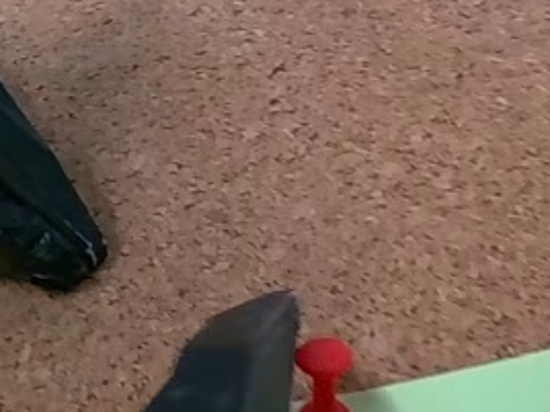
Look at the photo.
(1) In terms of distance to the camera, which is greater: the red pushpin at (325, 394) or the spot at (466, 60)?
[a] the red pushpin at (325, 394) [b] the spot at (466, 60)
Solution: [b] the spot at (466, 60)
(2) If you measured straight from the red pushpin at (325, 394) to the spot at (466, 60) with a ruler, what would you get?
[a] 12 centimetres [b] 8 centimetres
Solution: [b] 8 centimetres
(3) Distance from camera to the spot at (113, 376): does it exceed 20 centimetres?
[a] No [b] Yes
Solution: [a] No
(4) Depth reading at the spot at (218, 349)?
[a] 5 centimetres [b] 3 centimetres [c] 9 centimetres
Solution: [c] 9 centimetres
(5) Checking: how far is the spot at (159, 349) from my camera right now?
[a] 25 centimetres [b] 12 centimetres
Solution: [b] 12 centimetres
